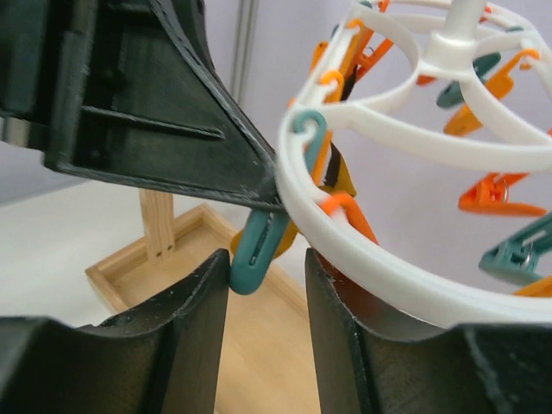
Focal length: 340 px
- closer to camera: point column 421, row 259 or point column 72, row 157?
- point column 72, row 157
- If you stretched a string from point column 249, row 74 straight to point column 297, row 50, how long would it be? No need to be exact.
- 7 inches
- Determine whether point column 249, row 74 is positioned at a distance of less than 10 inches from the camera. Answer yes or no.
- no
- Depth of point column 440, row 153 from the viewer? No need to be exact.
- 5 inches
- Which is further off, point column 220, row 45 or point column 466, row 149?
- point column 220, row 45
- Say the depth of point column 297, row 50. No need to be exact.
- 26 inches
